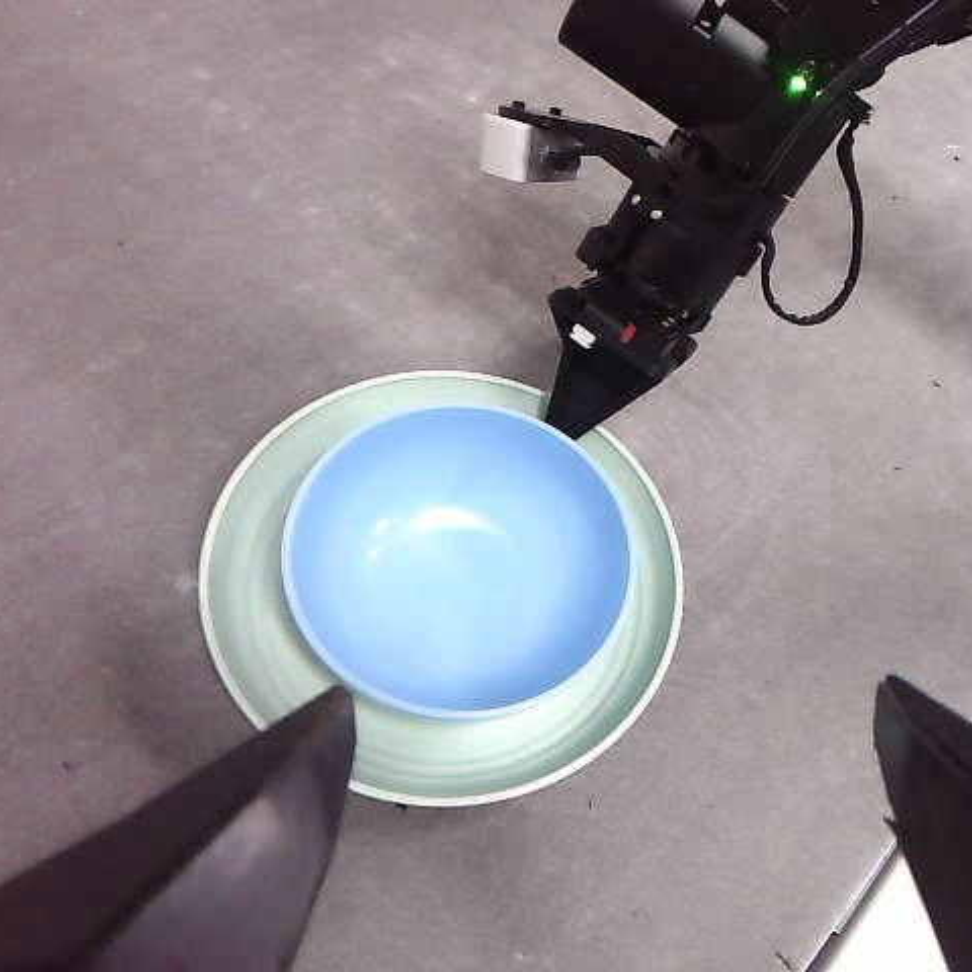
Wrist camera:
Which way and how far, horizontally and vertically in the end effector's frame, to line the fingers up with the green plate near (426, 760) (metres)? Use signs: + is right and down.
[-0.074, 0.150]
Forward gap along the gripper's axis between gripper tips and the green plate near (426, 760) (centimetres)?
18.8
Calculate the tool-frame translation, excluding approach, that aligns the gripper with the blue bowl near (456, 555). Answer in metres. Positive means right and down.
[-0.075, 0.105]
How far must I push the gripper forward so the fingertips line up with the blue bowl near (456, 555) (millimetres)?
276
